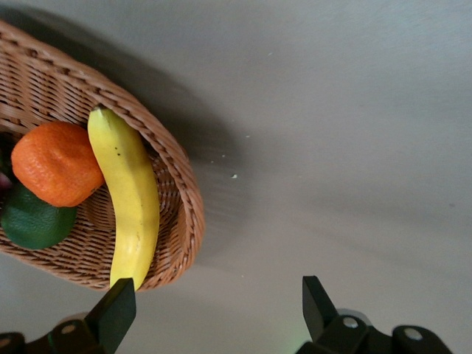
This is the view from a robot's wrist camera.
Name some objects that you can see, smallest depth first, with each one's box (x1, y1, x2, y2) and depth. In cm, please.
- yellow banana: [88, 105, 159, 290]; 23.4 cm
- brown wicker basket: [0, 21, 204, 291]; 26.2 cm

